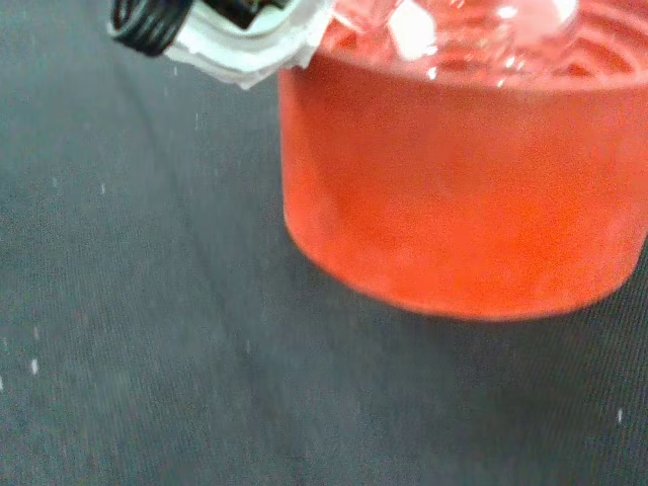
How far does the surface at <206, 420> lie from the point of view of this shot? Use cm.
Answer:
Depth: 10.6 centimeters.
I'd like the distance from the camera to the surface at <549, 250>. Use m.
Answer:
Roughly 0.120 meters.
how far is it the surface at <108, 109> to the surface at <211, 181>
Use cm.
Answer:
My estimate is 6.7 centimeters.
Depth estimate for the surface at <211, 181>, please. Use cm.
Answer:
The depth is 17.4 centimeters.
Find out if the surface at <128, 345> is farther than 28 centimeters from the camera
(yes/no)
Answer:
No.
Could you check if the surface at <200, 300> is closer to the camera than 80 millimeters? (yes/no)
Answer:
No.
